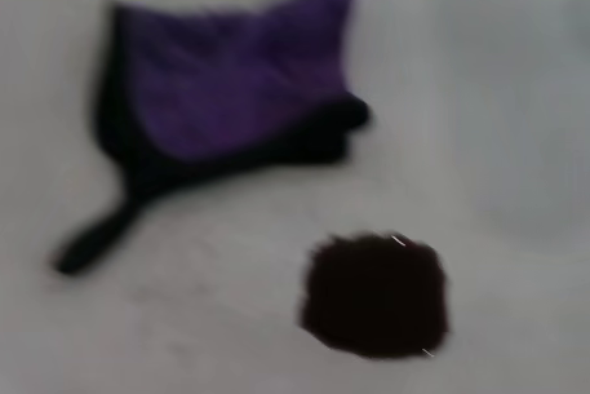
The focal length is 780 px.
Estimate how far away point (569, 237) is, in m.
0.364
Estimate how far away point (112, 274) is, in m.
0.333
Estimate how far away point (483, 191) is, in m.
0.370
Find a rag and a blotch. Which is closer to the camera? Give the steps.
Rag: at (226, 88), depth ≈ 37.9 cm
Blotch: at (375, 296), depth ≈ 34.1 cm
Comparison: 34.1 < 37.9
Answer: blotch
